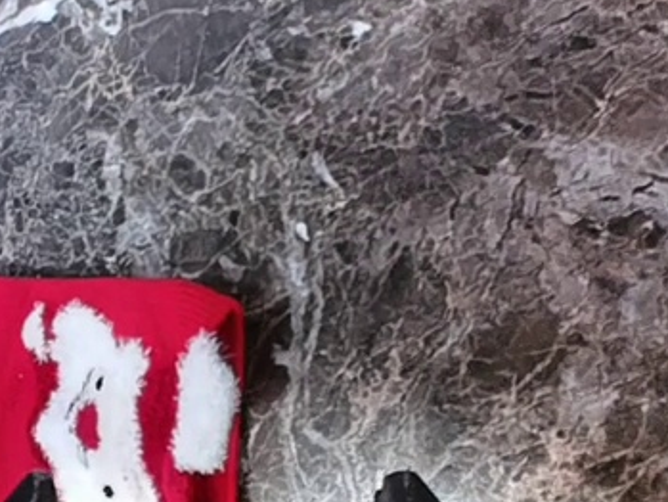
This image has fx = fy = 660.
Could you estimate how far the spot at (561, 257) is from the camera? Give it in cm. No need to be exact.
12 centimeters
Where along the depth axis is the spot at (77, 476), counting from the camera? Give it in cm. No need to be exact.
16 centimeters
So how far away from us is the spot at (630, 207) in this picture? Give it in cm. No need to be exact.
12 centimeters
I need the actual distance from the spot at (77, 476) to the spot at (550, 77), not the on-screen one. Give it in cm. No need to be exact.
15 centimeters
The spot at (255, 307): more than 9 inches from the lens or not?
no
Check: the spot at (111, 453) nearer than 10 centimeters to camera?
no
